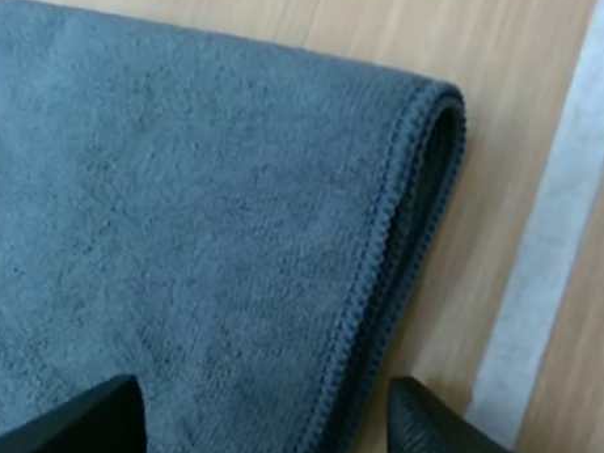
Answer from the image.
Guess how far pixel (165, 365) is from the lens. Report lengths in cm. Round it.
14 centimeters
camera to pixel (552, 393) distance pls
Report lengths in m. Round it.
0.10 meters
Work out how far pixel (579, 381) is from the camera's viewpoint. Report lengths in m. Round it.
0.10 meters
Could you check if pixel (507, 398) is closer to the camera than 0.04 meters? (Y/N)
N
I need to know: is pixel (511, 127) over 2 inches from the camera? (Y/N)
Y
